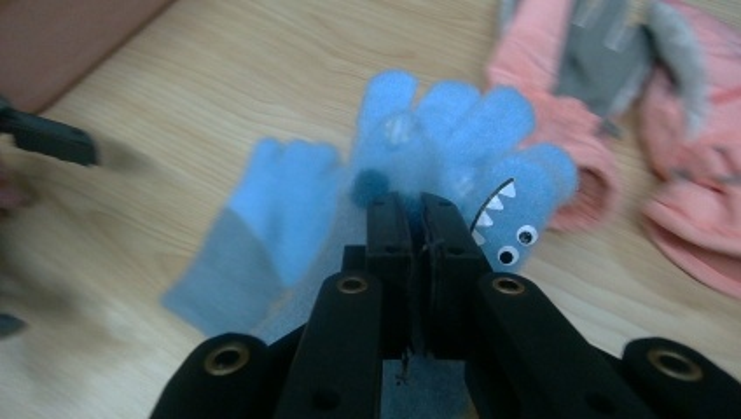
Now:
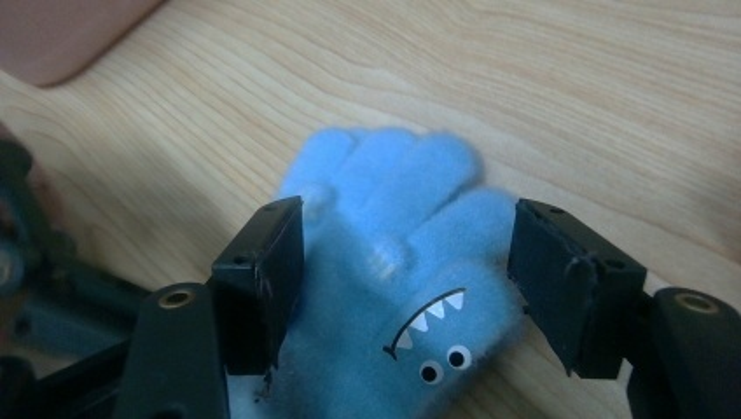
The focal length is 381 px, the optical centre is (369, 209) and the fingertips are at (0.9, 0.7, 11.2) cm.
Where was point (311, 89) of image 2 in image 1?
[236, 117]
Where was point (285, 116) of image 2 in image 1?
[222, 134]
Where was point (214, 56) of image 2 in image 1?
[161, 96]
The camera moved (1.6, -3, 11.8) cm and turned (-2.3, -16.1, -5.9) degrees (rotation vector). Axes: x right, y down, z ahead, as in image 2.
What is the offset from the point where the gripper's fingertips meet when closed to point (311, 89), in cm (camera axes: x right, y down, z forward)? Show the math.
Same point in image 1: (236, 117)
Lens distortion: small
With the camera's turn undone = (236, 117) rotated by (2.3, 16.1, 5.9) degrees = (357, 98)
Disparity in x = 357 - 311 = 46 px
Pixels from centre = 357 - 369 = -12 px
Depth = (focal length × move right - pixels from centre × move ahead) / disparity = (381 × 1.6 - (-12) × 11.8) / 46 = (609.6 - (-141.6)) / 46 = 751.2 / 46 = 16.3 cm
Right of the camera = (x - centre x) × depth / focal length = (311 - 369) × 16.3 / 381 = -2.5 cm
Down from the camera = (y - centre y) × depth / focal length = (89 - 209) × 16.3 / 381 = -5.1 cm
From the fingertips = (right, down, depth) - fingertips = (-2.5, -5.1, 16.3) - (0.9, 0.7, 11.2) = (-3.4, -5.8, 5.1) cm
Would closing now pinch that exact spot? no
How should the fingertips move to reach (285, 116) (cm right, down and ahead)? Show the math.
Same point in image 1: (222, 134)
Lens distortion: small
With the camera's turn undone = (222, 134) rotated by (2.3, 16.1, 5.9) degrees = (343, 114)
Disparity in x = 343 - 285 = 58 px
Pixels from centre = 343 - 369 = -26 px
Depth = (focal length × move right - pixels from centre × move ahead) / disparity = (381 × 1.6 - (-26) × 11.8) / 58 = (609.6 - (-306.8)) / 58 = 916.4 / 58 = 15.8 cm
Right of the camera = (x - centre x) × depth / focal length = (285 - 369) × 15.8 / 381 = -3.5 cm
Down from the camera = (y - centre y) × depth / focal length = (116 - 209) × 15.8 / 381 = -3.9 cm
From the fingertips = (right, down, depth) - fingertips = (-3.5, -3.9, 15.8) - (0.9, 0.7, 11.2) = (-4.4, -4.6, 4.6) cm
Would closing now pinch that exact spot? no
